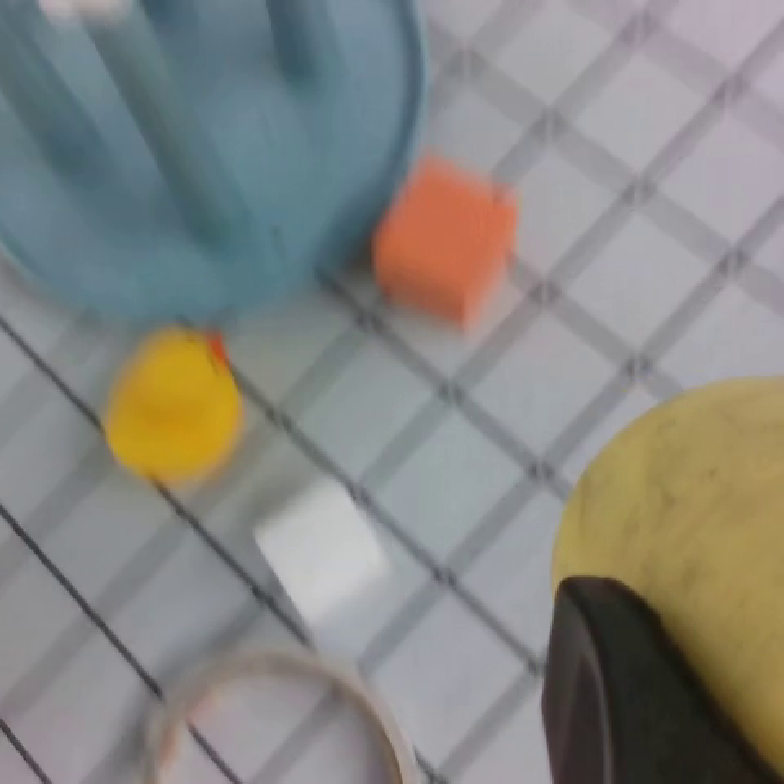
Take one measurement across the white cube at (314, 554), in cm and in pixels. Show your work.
Actual span ≈ 3.5 cm
Edges: (278, 579), (368, 519)
Span in pixels = √((368 - 278)² + (579 - 519)²) = 108 px
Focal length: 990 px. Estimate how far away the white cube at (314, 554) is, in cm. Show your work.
Distance from the camera = focal length × actual span / span in pixels = 990 × 3.5 / 108 = 32.1 cm
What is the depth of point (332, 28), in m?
0.390
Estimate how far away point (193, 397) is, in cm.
34.2
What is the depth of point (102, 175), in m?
0.408
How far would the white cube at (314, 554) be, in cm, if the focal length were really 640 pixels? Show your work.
Distance from the camera = focal length × actual span / span in pixels = 640 × 3.5 / 108 = 20.7 cm
